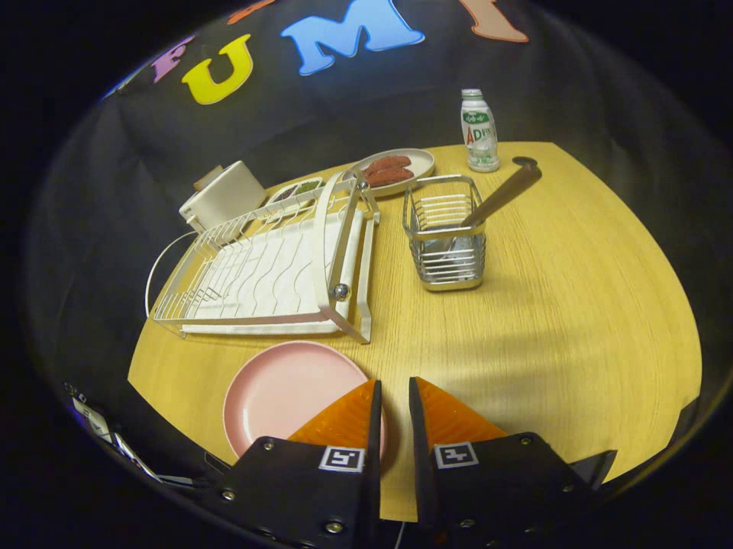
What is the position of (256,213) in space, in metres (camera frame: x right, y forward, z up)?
(-0.206, 0.423, 0.131)

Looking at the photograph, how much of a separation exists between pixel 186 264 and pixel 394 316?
0.44 meters

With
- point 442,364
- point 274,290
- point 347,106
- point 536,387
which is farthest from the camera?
point 347,106

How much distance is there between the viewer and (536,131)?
435 millimetres

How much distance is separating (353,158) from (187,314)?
0.61 m

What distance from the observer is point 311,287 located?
0.34 meters

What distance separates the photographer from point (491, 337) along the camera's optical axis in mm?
201

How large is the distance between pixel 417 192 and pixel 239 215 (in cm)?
43.4

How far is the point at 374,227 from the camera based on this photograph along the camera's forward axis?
1.280 feet

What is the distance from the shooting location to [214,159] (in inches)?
26.17

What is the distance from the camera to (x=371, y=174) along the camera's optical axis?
18.99 inches

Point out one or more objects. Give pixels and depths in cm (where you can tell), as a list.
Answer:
- white box (224, 197): 50.9 cm
- pink plate (285, 393): 22.3 cm
- worktop (584, 327): 16.3 cm
- wire basket (445, 233)
- bottle (479, 129): 32.2 cm
- small tray (297, 189)

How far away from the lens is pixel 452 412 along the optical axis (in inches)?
3.75

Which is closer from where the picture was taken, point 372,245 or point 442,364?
point 442,364

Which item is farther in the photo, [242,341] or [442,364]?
[242,341]

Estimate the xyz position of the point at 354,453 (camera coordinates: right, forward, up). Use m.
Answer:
(-0.006, 0.066, -0.072)

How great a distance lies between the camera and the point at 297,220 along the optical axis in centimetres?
49.5

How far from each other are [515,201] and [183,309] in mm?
673
